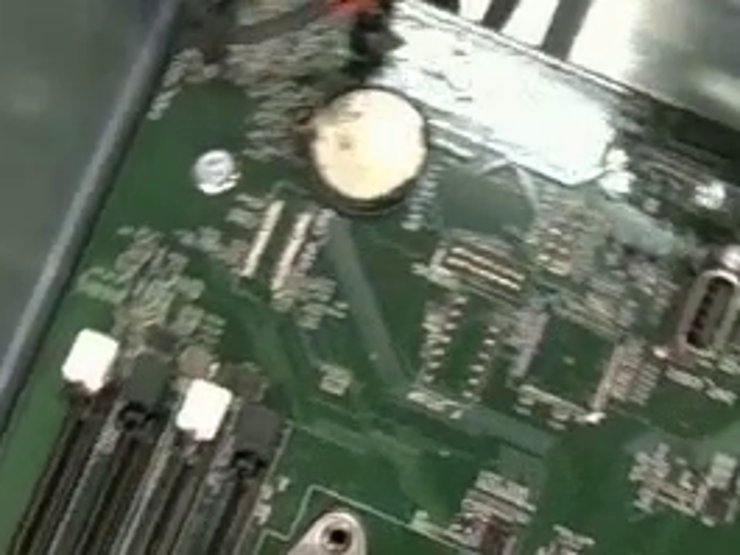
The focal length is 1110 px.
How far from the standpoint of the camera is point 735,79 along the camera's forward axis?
0.224m

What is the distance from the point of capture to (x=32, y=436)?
0.198 meters

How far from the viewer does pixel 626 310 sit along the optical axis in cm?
20.5

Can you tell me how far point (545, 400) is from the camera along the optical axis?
0.663 feet

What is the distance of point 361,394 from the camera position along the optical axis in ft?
0.661

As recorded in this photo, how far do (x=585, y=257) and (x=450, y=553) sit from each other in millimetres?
60

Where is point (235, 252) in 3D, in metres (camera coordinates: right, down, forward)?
(-0.025, -0.004, 0.204)

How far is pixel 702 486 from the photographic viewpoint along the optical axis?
201 mm

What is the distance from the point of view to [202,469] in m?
0.195

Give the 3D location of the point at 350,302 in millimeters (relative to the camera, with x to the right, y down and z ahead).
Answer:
(-4, 5, 204)

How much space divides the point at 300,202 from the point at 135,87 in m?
0.036

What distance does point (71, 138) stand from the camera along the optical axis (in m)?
0.184

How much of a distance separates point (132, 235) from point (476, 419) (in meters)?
0.072

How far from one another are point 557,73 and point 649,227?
33mm

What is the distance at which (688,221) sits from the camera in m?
0.208

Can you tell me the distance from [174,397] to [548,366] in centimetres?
6.8

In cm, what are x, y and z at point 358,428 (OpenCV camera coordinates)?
(-0.2, 2.8, 20.1)

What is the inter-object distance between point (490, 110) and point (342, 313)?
0.047 meters
